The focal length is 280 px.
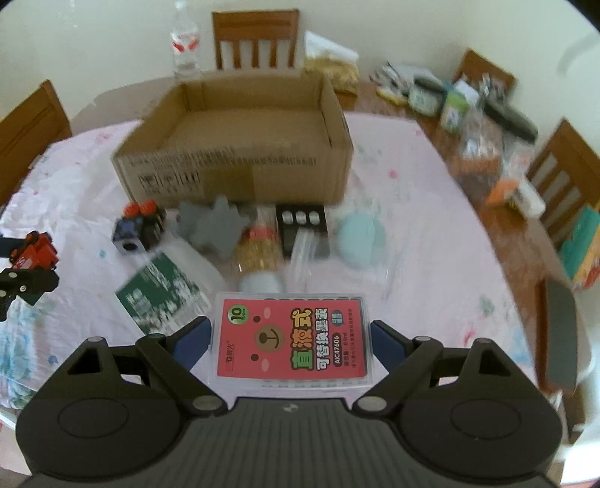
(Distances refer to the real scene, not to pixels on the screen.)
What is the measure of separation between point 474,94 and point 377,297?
4.319 ft

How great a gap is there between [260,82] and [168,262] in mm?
346

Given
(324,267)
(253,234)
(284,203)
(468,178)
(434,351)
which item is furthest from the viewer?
(468,178)

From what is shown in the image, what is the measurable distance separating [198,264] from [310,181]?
139 millimetres

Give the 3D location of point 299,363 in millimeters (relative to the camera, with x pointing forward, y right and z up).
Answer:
(124, 4, -49)

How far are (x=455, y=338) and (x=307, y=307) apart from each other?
173mm

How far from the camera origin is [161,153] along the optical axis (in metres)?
0.233

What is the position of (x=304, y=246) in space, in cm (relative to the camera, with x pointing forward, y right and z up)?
(21.0, 1.1, 0.8)

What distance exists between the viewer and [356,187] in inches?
12.84

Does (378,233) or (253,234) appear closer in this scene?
(253,234)

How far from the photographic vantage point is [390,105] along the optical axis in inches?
19.85

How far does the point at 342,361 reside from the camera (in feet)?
0.408

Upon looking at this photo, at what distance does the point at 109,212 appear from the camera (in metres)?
0.287

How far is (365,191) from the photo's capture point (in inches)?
12.73

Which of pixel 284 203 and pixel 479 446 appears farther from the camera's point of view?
pixel 284 203

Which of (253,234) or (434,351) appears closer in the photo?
(434,351)

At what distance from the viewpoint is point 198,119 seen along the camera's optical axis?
0.400 metres

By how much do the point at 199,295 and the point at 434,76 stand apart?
146.1 centimetres

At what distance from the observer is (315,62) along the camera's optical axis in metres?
0.492

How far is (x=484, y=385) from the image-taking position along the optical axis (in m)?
0.054

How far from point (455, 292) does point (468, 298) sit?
1.8cm

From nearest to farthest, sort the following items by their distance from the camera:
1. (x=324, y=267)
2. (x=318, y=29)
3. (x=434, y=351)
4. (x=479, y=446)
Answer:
(x=479, y=446) → (x=434, y=351) → (x=324, y=267) → (x=318, y=29)

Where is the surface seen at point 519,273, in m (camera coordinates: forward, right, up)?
(0.266, 0.294, -0.020)
